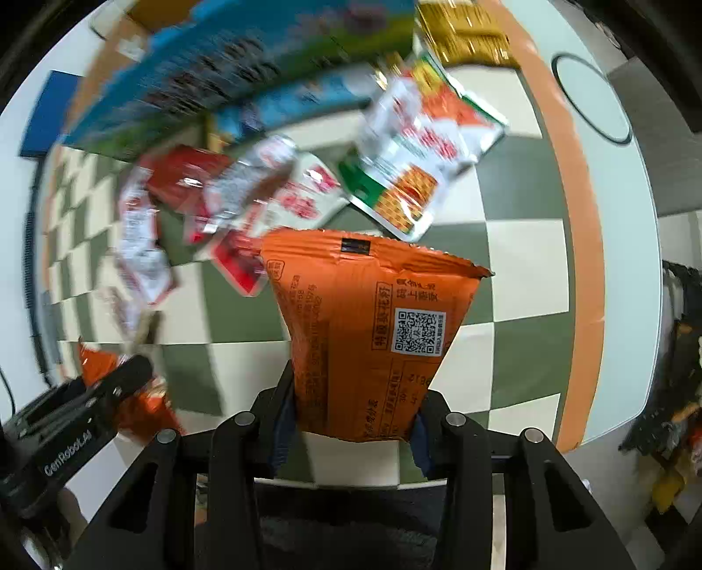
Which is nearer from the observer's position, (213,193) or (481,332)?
(481,332)

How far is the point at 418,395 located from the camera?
7.8cm

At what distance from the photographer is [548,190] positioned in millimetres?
144

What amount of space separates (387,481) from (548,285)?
0.636 feet

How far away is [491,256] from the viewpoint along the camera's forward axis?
0.515 feet

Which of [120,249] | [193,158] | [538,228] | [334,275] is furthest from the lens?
[120,249]

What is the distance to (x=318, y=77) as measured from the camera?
0.162m

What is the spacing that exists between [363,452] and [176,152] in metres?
0.307

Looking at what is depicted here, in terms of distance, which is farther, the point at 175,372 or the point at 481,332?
the point at 175,372

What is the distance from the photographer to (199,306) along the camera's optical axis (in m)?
0.196

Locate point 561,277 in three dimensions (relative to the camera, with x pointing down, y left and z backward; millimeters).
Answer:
(-15, -151, -148)

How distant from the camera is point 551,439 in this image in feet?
0.517

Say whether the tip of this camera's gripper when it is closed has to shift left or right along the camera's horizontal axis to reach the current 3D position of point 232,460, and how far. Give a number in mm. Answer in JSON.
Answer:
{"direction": "left", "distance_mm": 31}

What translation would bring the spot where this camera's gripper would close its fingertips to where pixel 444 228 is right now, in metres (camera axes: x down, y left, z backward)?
(-0.081, -0.060, -0.032)

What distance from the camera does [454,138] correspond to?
15.2 cm

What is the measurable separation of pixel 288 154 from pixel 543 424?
28.7cm

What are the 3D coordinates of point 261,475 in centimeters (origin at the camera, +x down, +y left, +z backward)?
(5.0, 2.5, -6.2)

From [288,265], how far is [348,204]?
0.375 ft

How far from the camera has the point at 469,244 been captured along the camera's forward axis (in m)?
0.159

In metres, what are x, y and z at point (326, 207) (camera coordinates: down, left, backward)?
(-0.060, 0.015, -0.172)

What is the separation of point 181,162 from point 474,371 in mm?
292

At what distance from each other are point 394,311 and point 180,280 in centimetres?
20.2

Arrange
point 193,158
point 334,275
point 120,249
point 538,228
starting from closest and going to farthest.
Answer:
point 334,275, point 538,228, point 193,158, point 120,249

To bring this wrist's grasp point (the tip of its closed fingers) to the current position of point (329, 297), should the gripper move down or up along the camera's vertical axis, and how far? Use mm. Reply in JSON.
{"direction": "up", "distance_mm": 37}

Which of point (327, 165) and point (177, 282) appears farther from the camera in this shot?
point (177, 282)

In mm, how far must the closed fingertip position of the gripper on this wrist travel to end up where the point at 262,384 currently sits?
97

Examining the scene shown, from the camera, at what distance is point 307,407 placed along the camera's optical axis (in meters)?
0.087
